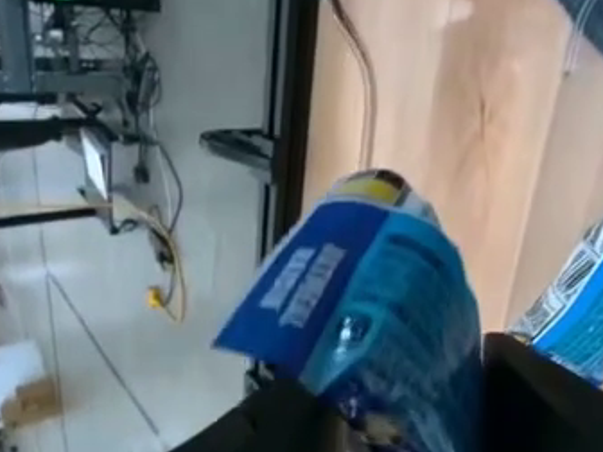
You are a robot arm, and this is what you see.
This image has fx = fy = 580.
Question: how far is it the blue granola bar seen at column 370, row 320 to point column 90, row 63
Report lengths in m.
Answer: 3.185

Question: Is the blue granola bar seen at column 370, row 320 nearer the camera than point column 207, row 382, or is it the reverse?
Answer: blue granola bar seen at column 370, row 320

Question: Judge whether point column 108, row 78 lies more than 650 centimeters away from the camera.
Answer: no

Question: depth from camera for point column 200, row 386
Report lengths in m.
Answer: 3.014

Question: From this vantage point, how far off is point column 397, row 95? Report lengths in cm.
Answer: 28.7

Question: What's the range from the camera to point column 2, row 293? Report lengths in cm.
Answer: 498.3

